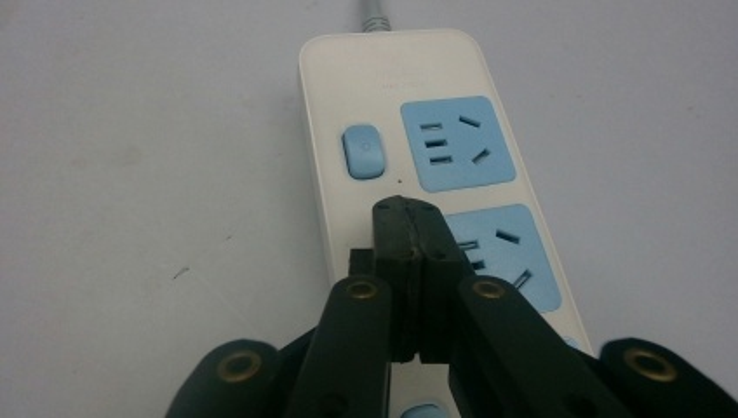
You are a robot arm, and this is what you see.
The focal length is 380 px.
(1) If I'm looking through this camera, how far away is the spot at <199, 114>? Answer in a sentence.
Solution: The distance from the camera to the spot at <199, 114> comes out to 6.0 inches.
(2) Tell me how far into the scene the spot at <251, 204> sits, measured from the camera. Tell me briefly.
Solution: The scene depth at the spot at <251, 204> is 5.6 inches.
(3) What's farther from the viewpoint: the spot at <465, 223> or the spot at <409, 54>? Answer in a sentence.
Solution: For the spot at <465, 223> versus the spot at <409, 54>, the deeper object is the spot at <409, 54>.
(4) When you look at this photo, can you tell me which of the two, the spot at <606, 269> or the spot at <120, 401>, is positioned farther away from the camera that took it? Answer in a sentence.
Solution: Ranking the spot at <606, 269> and the spot at <120, 401> by depth, the farther comes out as the spot at <606, 269>.
(5) depth from camera for the spot at <303, 230>
Answer in a sentence.
Solution: The estimated depth of the spot at <303, 230> from the camera is 5.6 inches.
